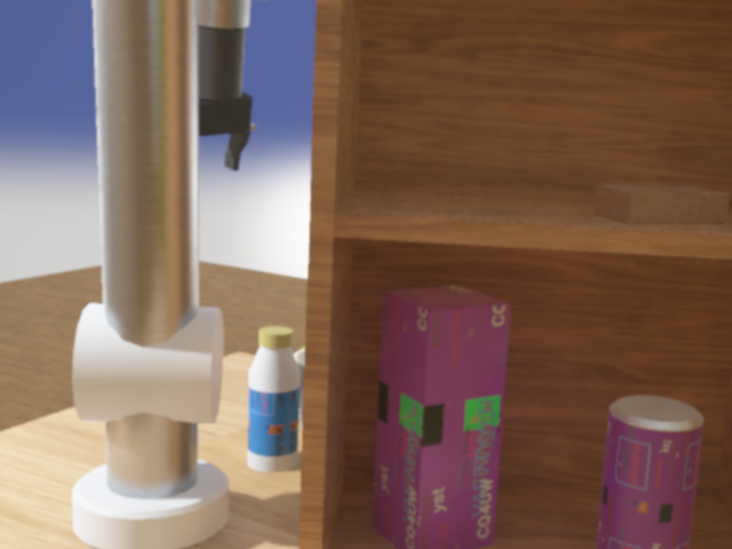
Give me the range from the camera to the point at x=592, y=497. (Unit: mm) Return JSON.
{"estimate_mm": 798}
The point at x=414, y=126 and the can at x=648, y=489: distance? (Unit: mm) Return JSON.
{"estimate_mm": 334}
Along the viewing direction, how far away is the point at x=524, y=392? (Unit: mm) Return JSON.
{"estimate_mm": 797}
